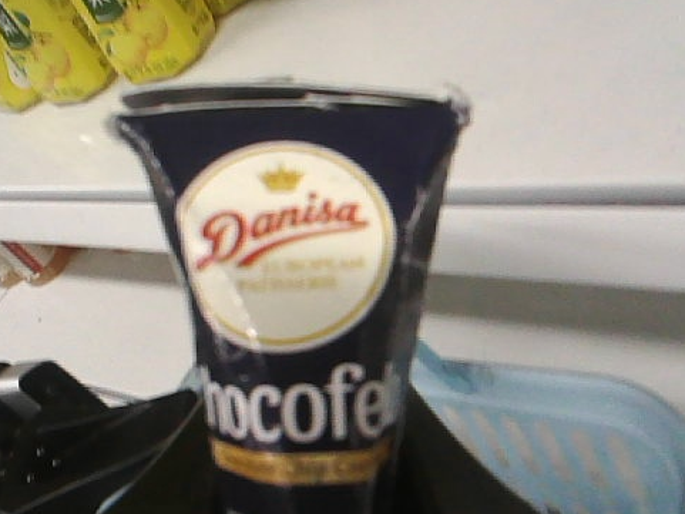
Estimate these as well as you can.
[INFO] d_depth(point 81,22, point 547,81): 0.170 m
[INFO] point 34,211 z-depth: 0.420 m
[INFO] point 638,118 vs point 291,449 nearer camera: point 291,449
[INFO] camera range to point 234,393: 0.071 m
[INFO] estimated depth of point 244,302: 0.069 m
